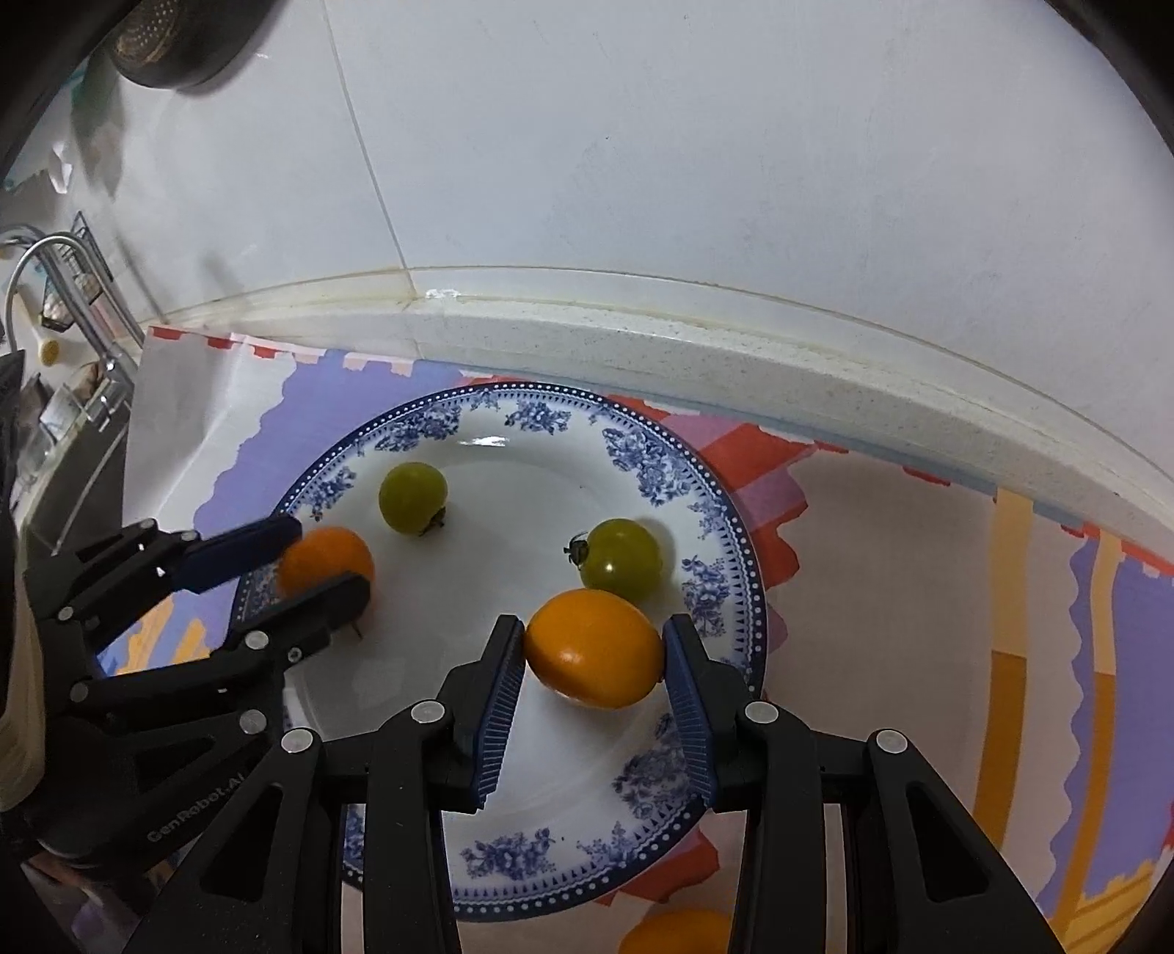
Would sliding the large orange at (593, 647) a little leftward in the image bring it nearer to the yellow-green fruit at (413, 492)?
=> yes
Suppose the yellow-green fruit at (413, 492) and the large orange at (593, 647) traded spots. Would the yellow-green fruit at (413, 492) then be nearer the camera than the large orange at (593, 647)?
=> yes
To slide the large orange at (593, 647) toward the smaller orange at (328, 551), which way do I push it, right or left, from the camera's view?
=> left
Reading the picture upward from its lower edge, which comes last, the yellow-green fruit at (413, 492) or the large orange at (593, 647)?
=> the yellow-green fruit
If the large orange at (593, 647) were perfectly sharp in this shot, would any blur on the yellow-green fruit at (413, 492) come from it being in front of the focus or behind the focus?
=> behind the focus
Would the centre of the photo get closer to the smaller orange at (328, 551) if the smaller orange at (328, 551) were nudged slightly leftward?
=> no
